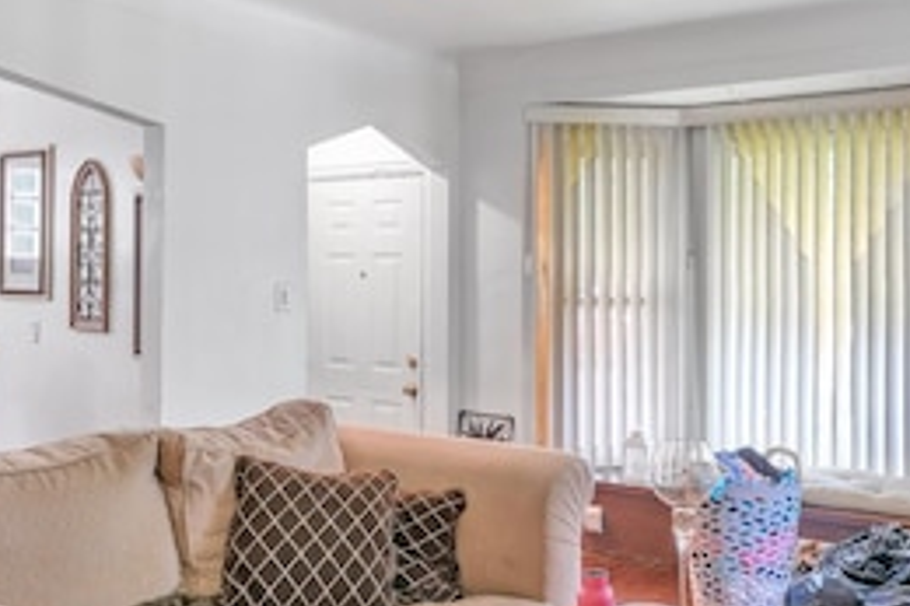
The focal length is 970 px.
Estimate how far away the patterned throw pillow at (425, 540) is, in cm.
274.6
